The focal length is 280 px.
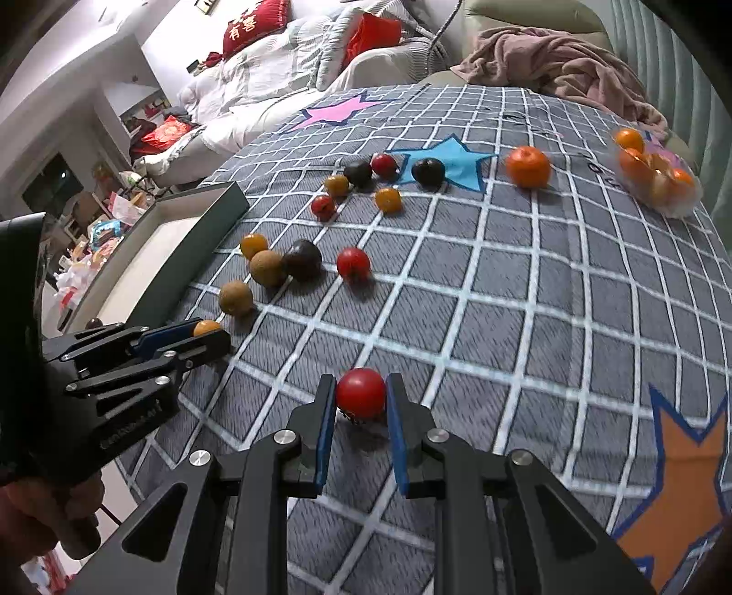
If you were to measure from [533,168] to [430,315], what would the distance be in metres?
0.151

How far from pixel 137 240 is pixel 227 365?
1.058ft

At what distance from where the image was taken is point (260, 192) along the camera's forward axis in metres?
0.297

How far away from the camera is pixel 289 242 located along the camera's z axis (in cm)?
22.0

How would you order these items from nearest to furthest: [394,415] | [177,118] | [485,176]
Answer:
[394,415], [485,176], [177,118]

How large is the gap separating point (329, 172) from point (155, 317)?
0.224 meters

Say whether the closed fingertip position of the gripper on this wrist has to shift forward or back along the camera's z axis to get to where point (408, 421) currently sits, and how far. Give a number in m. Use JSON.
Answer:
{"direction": "back", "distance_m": 0.046}

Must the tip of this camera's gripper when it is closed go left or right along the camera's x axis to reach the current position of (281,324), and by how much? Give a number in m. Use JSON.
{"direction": "left", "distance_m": 0.051}

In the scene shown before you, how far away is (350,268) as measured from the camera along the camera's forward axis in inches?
6.49

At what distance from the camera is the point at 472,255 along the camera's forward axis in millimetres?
166

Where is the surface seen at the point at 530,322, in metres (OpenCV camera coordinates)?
(0.091, 0.006, 0.130)

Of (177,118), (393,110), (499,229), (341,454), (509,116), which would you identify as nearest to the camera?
(341,454)

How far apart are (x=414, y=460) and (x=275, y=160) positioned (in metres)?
0.398

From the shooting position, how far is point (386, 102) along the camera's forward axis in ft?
1.321

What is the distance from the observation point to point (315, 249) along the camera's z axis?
0.182 m

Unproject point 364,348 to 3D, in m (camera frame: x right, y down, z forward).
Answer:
(0.003, 0.019, 0.149)

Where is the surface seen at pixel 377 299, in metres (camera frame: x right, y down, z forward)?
(0.010, -0.008, 0.165)

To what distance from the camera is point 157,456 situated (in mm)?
138

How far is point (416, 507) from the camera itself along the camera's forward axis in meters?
0.098

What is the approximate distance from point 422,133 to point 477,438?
32.5cm

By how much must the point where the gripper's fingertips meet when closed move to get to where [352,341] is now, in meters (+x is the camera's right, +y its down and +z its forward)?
(-0.005, -0.021, 0.024)

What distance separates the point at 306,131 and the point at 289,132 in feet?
0.159

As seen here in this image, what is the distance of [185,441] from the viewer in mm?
142

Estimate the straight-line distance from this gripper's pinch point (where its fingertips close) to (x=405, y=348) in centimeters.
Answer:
3.2

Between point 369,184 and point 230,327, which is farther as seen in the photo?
point 369,184
